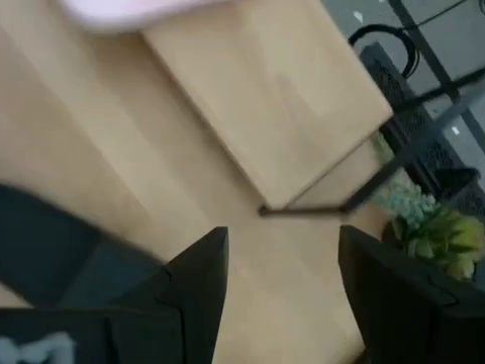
What distance lies between the small green plant located at (x=431, y=227) and the tips of the gripper, in inches? 12.5
